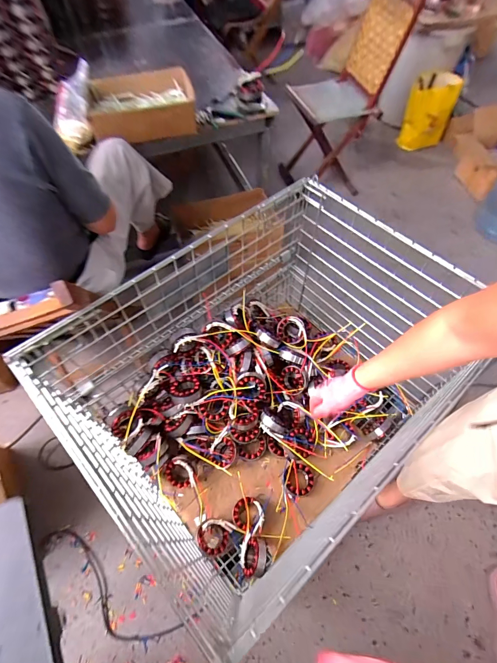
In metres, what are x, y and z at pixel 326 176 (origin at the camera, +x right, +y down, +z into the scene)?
(0.380, -0.743, 1.673)

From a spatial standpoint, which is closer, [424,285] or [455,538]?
[424,285]

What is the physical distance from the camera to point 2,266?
26.63 inches

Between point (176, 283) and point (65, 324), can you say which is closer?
point (65, 324)

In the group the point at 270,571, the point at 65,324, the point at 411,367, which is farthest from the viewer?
the point at 270,571

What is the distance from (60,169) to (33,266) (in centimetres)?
20.0

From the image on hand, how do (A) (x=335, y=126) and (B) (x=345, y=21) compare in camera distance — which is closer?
(A) (x=335, y=126)

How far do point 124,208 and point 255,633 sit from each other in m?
1.00

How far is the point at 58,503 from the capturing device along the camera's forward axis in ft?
3.27

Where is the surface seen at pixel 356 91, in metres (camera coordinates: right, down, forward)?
(0.439, -0.974, 1.435)

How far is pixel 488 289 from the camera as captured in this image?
34.6 cm

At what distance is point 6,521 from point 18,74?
57.67 inches

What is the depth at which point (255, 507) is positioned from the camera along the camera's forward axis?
861mm

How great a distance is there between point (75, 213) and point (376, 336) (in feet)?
2.78

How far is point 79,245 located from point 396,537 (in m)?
1.21

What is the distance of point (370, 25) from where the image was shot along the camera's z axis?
137.8 centimetres

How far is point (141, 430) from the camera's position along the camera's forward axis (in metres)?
0.89

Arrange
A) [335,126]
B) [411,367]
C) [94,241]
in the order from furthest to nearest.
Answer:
[335,126] > [94,241] > [411,367]

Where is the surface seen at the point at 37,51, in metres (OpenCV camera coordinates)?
(-0.708, -0.929, 1.169)

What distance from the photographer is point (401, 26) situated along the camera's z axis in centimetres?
125.5

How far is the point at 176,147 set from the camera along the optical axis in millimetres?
1141

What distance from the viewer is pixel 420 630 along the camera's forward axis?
0.83 meters

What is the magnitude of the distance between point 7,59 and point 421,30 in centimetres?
165.0
